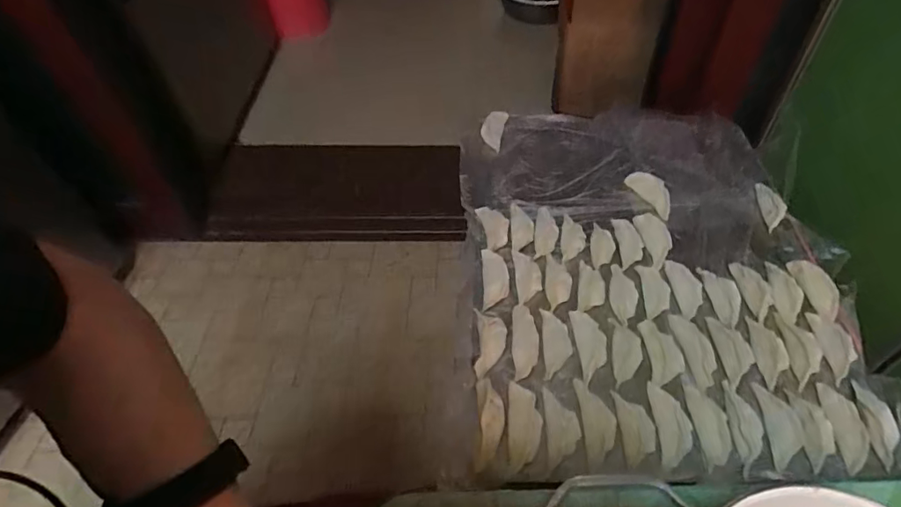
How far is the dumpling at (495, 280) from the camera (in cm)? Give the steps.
Edge pixels: (486, 249), (488, 309)
True size ~ 6.7 cm
Size in the image = sqrt((488 - 486)**2 + (309 - 249)**2) = 60 px
Focal length ~ 510 px
Distance = focal length * true size / size in the image = 510 * 6.7 / 60 = 57.0 cm
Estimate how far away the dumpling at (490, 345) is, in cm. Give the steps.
Edge pixels: (482, 313), (479, 379)
True size ~ 6.6 cm
Size in the image = sqrt((482 - 479)**2 + (379 - 313)**2) = 66 px
Distance = focal length * true size / size in the image = 510 * 6.6 / 66 = 51.0 cm
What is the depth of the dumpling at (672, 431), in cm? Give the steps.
Edge pixels: (650, 381), (668, 471)
True size ~ 8.1 cm
Size in the image = sqrt((668 - 650)**2 + (471 - 381)**2) = 92 px
Distance = focal length * true size / size in the image = 510 * 8.1 / 92 = 44.9 cm
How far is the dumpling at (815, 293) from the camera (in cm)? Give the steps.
Edge pixels: (795, 260), (835, 319)
True size ~ 7.8 cm
Size in the image = sqrt((835 - 795)**2 + (319 - 260)**2) = 71 px
Distance = focal length * true size / size in the image = 510 * 7.8 / 71 = 56.0 cm
